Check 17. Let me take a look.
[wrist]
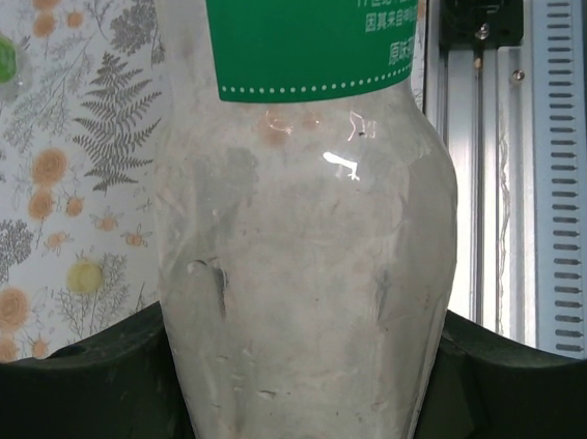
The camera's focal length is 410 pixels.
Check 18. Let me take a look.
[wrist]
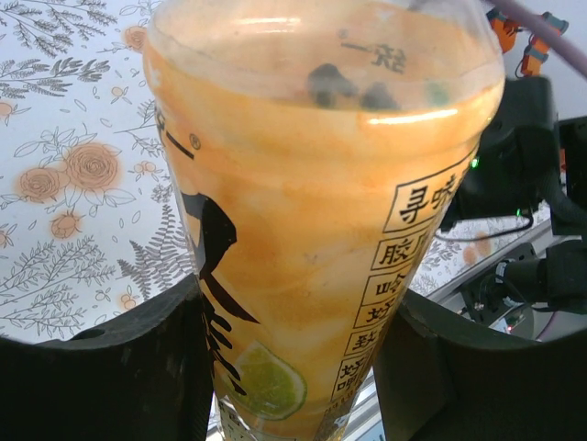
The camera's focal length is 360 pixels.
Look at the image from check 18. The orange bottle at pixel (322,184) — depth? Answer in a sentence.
That's 55 millimetres.
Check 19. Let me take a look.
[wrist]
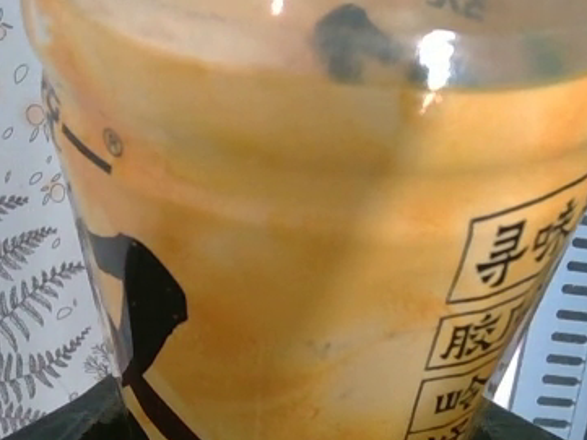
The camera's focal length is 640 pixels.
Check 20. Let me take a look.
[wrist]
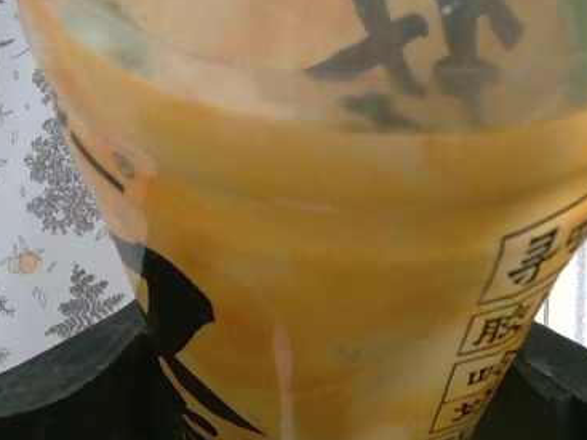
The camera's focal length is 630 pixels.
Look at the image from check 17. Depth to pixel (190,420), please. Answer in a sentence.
That's 92 millimetres.
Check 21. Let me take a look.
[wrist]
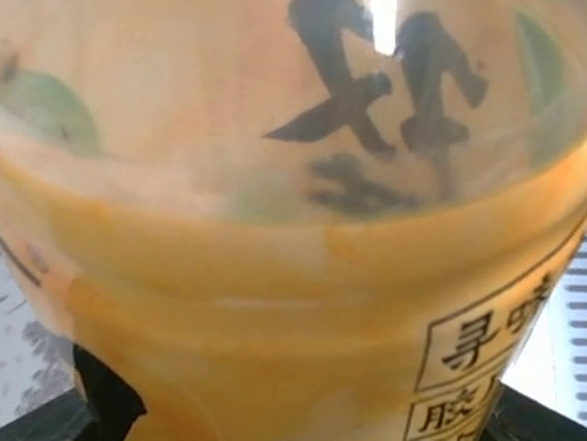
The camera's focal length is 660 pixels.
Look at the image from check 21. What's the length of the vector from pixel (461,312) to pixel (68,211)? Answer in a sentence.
I'd say 39 millimetres.
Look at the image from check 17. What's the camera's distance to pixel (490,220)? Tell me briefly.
Roughly 332 millimetres.
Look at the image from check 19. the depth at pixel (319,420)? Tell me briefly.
68 millimetres or so.
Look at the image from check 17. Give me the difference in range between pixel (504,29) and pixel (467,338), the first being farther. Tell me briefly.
Approximately 277 millimetres.
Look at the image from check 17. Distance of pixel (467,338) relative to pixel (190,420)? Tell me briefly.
~64 millimetres
